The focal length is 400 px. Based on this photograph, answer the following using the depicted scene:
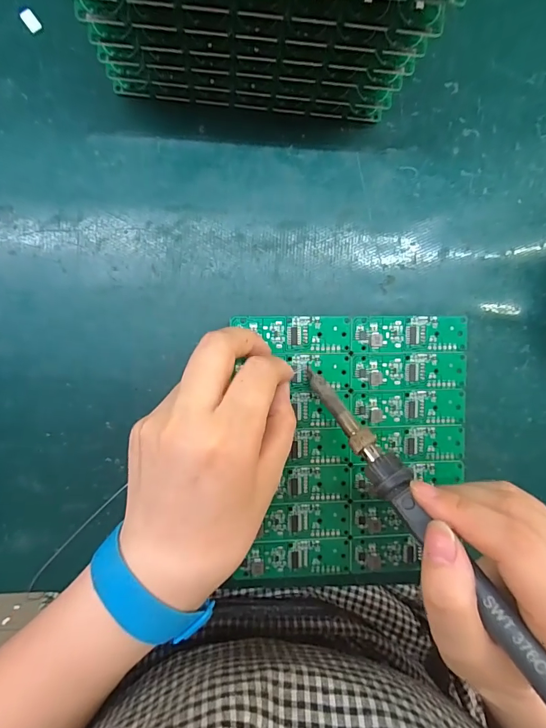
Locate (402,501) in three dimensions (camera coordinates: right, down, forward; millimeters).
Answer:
(57, 60, 174)

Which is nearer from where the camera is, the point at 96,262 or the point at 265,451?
the point at 265,451

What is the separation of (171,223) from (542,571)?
23.6cm

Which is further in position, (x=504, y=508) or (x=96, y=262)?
(x=96, y=262)

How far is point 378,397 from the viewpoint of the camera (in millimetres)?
231

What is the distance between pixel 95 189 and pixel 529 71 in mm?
265

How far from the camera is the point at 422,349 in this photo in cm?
23.0

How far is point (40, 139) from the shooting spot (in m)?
0.218

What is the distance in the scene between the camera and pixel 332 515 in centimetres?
23.1

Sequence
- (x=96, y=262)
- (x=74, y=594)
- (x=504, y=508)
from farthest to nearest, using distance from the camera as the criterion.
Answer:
(x=96, y=262), (x=74, y=594), (x=504, y=508)

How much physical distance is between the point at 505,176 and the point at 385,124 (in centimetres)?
8.0

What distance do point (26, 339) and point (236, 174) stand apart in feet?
0.499

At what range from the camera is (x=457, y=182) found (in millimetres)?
238

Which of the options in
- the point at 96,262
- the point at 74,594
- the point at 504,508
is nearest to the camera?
the point at 504,508

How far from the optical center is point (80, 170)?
22.0cm

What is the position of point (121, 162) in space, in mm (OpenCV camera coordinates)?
(-85, -114, 223)

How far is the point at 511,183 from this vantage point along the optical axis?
24.0 cm

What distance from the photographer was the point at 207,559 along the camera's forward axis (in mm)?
167

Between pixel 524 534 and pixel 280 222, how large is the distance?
19.1cm

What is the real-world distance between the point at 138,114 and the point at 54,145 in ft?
0.161

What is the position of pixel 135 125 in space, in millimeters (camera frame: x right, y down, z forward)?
(-77, -134, 222)

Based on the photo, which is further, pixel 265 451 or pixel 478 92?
pixel 478 92

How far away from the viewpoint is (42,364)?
0.739 ft
